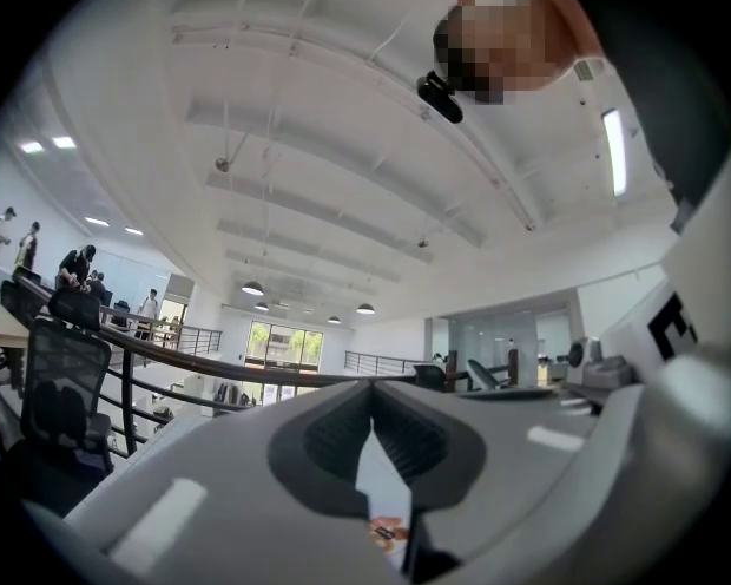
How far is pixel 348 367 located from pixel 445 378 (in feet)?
19.453

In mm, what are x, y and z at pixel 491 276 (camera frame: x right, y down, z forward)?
(2954, -379, 3671)

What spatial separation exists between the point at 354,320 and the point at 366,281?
1873 mm

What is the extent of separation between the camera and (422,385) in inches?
42.34

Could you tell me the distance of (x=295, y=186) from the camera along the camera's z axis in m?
2.795

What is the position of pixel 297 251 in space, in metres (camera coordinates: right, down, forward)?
(-1.801, -1.084, 4.499)

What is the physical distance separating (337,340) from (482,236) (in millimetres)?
5896

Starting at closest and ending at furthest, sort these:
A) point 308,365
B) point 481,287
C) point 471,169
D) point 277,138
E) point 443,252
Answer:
point 277,138
point 471,169
point 481,287
point 443,252
point 308,365

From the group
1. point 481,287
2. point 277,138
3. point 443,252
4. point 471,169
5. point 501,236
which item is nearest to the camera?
point 277,138

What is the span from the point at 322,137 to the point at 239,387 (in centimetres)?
839.6

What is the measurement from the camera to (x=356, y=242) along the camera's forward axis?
170.90 inches

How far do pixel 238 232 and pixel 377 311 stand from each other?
199.10 inches

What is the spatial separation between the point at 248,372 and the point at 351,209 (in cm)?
328.8

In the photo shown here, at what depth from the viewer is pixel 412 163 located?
2.154 meters

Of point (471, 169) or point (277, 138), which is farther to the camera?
point (471, 169)

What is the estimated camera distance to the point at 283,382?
876 millimetres

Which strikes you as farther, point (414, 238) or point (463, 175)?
point (414, 238)

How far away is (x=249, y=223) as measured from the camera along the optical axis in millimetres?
3757

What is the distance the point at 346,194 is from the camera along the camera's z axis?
294.3 centimetres

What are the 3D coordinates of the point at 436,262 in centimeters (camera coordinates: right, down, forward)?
(206.4, -87.4, 490.3)

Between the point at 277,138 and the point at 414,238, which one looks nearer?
the point at 277,138

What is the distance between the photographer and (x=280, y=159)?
2.234 meters

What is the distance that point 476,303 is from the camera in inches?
151.16
